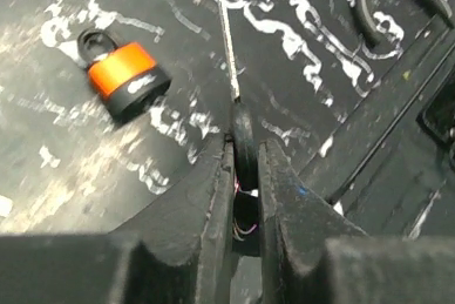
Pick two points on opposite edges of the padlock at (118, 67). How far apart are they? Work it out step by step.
Physical span: about 4.5 cm
Opposite edges: (93, 85), (145, 50)
Apparent span = sqrt((145 - 93)^2 + (85 - 50)^2) = 63 px
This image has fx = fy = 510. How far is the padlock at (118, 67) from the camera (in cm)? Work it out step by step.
Distance = focal length * physical span / apparent span = 510 * 4.5 / 63 = 36.4 cm
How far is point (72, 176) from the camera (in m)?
0.336
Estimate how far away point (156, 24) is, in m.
0.414
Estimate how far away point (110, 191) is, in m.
0.341
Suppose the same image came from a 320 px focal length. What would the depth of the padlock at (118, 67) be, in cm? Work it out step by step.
Distance = focal length * physical span / apparent span = 320 * 4.5 / 63 = 22.9 cm
